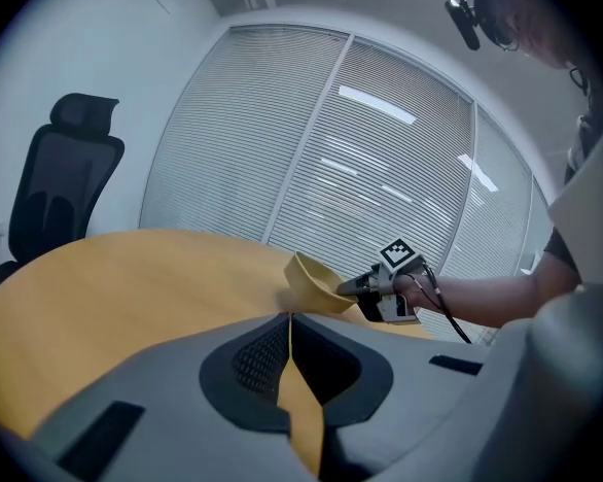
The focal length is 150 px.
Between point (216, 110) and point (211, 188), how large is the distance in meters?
0.575

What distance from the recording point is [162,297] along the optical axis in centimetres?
18.6

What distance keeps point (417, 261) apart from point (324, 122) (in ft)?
2.961

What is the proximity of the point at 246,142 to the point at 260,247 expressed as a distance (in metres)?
0.668

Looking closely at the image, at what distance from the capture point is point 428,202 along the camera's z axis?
80.8 centimetres

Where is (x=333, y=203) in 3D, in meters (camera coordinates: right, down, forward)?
(0.181, -0.209, 0.848)

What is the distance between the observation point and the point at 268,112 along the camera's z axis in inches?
31.01

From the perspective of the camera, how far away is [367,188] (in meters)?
0.825

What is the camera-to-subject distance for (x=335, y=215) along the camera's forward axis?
2.810 ft

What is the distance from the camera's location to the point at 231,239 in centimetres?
60.9

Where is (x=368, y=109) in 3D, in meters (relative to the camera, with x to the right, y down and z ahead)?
(0.424, -0.800, 0.751)

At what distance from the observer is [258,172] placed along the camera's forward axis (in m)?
0.843

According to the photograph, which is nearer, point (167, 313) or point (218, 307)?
point (167, 313)

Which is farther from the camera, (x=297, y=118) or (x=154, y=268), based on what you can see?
(x=297, y=118)

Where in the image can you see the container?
(315,285)

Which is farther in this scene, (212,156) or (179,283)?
(212,156)

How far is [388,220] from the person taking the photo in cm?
84.2

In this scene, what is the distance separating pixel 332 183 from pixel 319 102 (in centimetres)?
52.8
